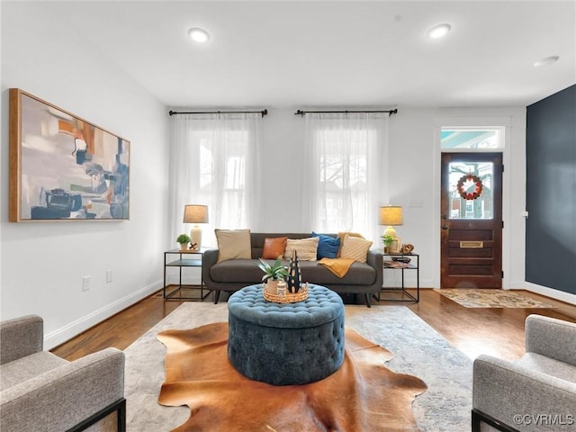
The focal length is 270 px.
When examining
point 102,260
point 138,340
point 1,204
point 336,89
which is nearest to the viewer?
point 1,204

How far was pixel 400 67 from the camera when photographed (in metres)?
3.12

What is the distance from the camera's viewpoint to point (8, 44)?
192 centimetres

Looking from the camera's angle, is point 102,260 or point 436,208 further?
point 436,208

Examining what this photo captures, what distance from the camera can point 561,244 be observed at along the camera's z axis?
3.68 meters

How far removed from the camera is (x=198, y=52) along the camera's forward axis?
111 inches

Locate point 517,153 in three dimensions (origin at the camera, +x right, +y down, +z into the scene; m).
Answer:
(3.66, -1.00, 4.25)

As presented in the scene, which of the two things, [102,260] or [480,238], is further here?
[480,238]

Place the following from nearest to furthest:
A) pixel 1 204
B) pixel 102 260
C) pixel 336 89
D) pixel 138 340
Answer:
pixel 1 204 → pixel 138 340 → pixel 102 260 → pixel 336 89

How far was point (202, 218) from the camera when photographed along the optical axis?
12.7ft

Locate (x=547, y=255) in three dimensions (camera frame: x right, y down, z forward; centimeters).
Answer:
(377, 57, 386)

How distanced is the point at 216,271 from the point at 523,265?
472 centimetres

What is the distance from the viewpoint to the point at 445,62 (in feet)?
9.80

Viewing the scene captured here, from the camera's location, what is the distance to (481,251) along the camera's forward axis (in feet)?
13.9

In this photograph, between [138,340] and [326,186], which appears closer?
[138,340]

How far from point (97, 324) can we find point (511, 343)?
3984mm

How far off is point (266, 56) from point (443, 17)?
1679 mm

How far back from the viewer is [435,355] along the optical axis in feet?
6.97

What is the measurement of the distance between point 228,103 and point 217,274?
2.63 m

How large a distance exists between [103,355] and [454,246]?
4684 mm

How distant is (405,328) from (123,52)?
4.09 m

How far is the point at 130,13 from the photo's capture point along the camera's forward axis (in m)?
2.29

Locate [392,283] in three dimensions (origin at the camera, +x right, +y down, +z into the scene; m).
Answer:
(1.67, 1.07, 4.23)
